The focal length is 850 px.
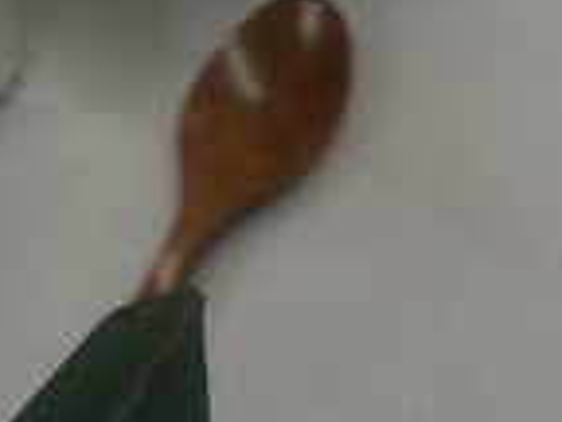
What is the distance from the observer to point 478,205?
0.695 ft

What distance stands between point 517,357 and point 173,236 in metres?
0.086

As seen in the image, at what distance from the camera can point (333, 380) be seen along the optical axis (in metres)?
0.186

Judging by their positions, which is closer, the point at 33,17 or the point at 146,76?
the point at 146,76

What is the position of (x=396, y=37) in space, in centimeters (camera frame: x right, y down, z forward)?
(3.5, -5.1, 25.3)

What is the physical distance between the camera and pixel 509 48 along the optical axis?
24.6 centimetres

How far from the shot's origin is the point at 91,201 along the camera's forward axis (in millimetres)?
226

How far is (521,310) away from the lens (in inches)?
7.55

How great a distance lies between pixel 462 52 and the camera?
0.247 meters

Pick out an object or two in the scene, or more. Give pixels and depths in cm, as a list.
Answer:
- handle [181, 248]: 20.5 cm

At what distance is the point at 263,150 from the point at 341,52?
3.7cm

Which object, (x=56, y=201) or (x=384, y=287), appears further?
(x=56, y=201)

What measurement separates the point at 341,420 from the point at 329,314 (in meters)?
0.027

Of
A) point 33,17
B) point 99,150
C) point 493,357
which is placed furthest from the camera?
point 33,17

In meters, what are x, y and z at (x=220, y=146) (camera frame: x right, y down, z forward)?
(-0.015, -0.016, 0.222)

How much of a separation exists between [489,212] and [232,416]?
8.1cm

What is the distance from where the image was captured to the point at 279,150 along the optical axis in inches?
8.72

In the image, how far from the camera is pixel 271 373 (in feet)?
0.621
